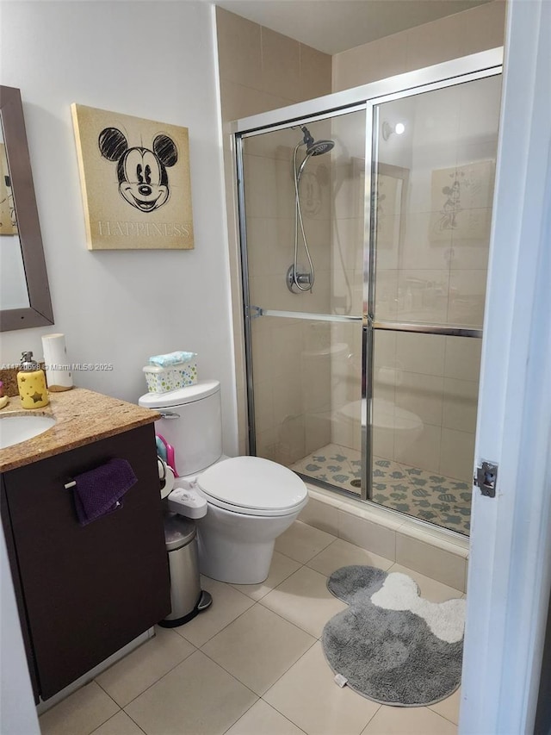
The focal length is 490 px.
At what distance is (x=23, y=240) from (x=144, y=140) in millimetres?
661

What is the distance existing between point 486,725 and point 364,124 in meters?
2.14

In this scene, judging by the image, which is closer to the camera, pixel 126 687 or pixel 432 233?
pixel 126 687

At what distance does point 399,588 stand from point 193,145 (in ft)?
7.01

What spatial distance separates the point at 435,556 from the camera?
6.74 feet

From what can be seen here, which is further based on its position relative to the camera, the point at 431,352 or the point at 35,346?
the point at 431,352

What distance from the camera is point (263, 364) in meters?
2.73

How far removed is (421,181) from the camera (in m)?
2.46

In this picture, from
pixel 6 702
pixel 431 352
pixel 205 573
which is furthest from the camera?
pixel 431 352

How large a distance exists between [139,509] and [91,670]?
1.91 feet

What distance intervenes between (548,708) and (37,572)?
4.17ft

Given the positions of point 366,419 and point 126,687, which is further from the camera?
point 366,419

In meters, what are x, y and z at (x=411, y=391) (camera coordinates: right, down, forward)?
(0.77, 0.14, 2.73)

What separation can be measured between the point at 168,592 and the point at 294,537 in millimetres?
814

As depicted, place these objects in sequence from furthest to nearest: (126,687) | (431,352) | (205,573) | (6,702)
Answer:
(431,352)
(205,573)
(126,687)
(6,702)

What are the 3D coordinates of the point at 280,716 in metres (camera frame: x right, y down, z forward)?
(0.01, 1.07, 1.49)

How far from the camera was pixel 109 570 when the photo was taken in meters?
1.54

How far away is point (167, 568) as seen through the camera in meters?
1.73

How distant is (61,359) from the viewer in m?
1.80

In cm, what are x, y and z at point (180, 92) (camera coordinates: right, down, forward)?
(-42, -122, 216)

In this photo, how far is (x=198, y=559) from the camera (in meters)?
2.01

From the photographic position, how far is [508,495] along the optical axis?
0.82 m

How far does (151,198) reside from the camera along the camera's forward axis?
6.78ft
